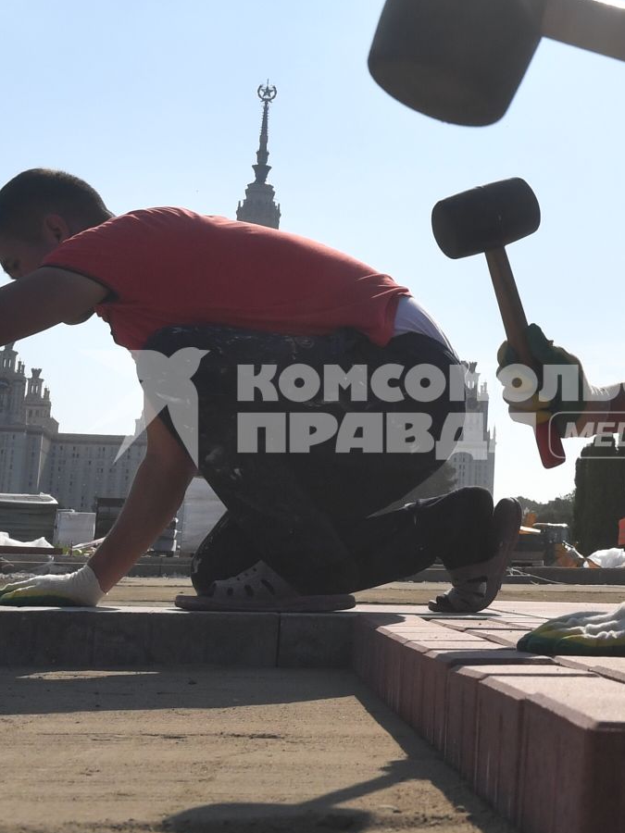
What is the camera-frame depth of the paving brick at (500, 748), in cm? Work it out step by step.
Opposite edges: (578, 672), (501, 813)
Real span across the view ≈ 26.7 cm
Apparent span = sqrt((578 - 501)^2 + (813 - 672)^2) = 161 px
Focal length ≈ 1240 px
Depth = focal length * real span / apparent span = 1240 * 26.7 / 161 = 205.6 cm
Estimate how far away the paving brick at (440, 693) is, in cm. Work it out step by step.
Opposite edges: (498, 647), (439, 751)
Real span across the view ≈ 23.5 cm
Apparent span = sqrt((498 - 439)^2 + (751 - 647)^2) = 120 px
Depth = focal length * real span / apparent span = 1240 * 23.5 / 120 = 242.8 cm
